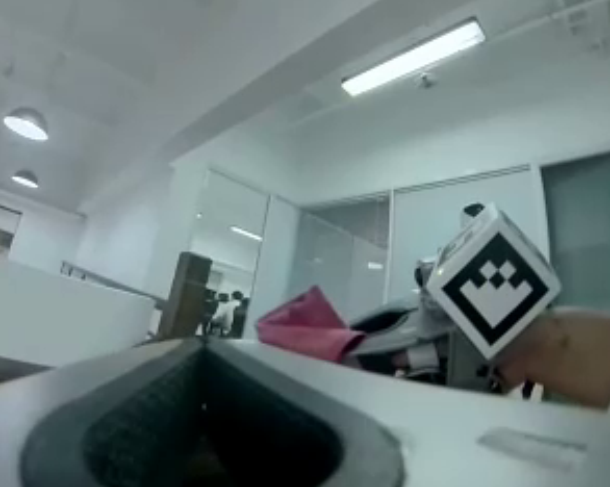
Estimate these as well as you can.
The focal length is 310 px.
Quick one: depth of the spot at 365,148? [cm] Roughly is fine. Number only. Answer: 323
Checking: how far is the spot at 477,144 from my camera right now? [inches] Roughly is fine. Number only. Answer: 99
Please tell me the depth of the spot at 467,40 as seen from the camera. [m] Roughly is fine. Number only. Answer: 1.82
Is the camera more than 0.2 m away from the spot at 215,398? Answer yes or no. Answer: No
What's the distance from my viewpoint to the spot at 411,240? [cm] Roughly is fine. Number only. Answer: 277
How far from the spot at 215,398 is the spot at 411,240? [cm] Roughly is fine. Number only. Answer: 282
